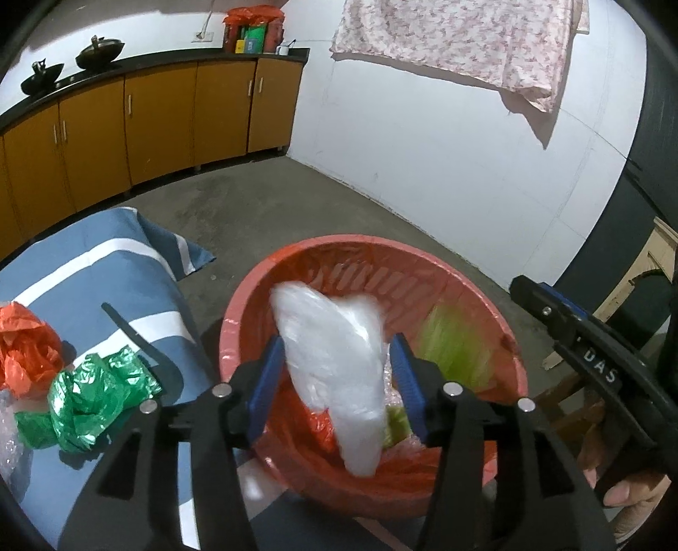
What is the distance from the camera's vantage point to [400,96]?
3.497 feet

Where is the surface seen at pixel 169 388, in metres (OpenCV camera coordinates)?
(-0.104, 0.068, 0.126)

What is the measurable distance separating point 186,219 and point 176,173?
60.2 centimetres

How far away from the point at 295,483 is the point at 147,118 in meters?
1.538

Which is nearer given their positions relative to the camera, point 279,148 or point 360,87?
point 360,87

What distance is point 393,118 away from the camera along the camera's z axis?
3.795 ft

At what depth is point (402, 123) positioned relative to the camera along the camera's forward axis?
1.138 metres

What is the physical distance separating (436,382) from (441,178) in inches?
50.52

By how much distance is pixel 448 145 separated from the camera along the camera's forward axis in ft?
3.422

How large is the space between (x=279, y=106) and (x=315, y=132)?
313 mm

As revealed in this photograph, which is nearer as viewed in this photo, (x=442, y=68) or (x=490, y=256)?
(x=442, y=68)

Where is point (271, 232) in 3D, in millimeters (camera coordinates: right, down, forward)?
(-289, -199, 1099)

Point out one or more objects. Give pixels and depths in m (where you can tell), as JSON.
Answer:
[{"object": "blurred white plastic bag", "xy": [334, 364], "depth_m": 0.134}, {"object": "dark-green bag", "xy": [88, 399]}, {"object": "blue striped cloth", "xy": [85, 263]}, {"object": "round red basket", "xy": [504, 339], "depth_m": 0.225}, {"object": "orange bag", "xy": [25, 343]}]

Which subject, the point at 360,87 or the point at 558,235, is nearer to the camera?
the point at 558,235

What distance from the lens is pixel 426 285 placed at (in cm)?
30.6

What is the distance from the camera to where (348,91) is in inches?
48.57

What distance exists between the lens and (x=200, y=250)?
1.637 feet

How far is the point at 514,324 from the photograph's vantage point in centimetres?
99.1
